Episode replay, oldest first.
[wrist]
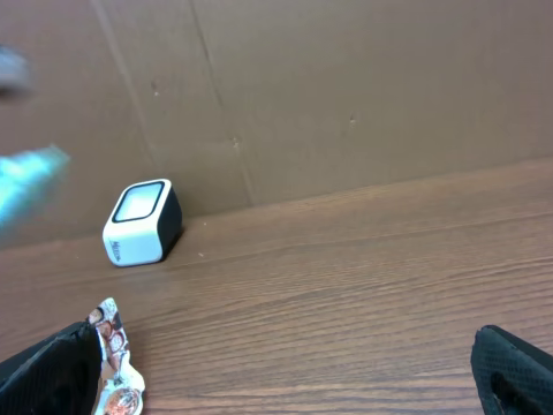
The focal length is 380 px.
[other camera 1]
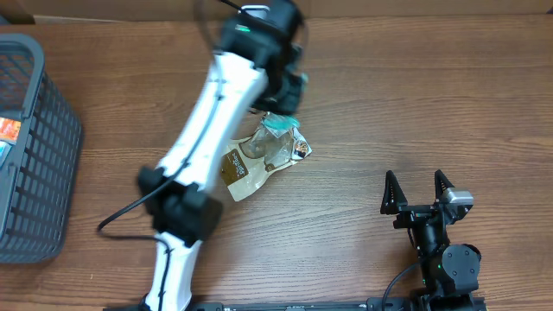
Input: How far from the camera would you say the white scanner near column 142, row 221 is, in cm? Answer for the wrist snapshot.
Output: Roughly 53.7 cm.
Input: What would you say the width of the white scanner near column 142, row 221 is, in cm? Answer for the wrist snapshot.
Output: 11.8 cm wide.
